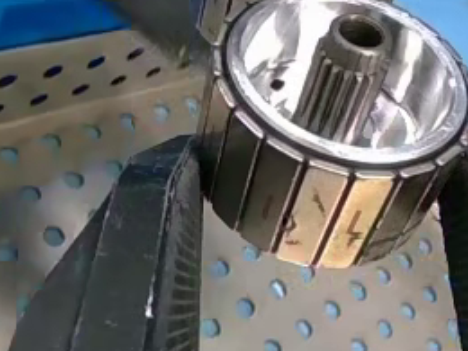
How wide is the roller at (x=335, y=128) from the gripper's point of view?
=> 32mm
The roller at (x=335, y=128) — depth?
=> 86mm
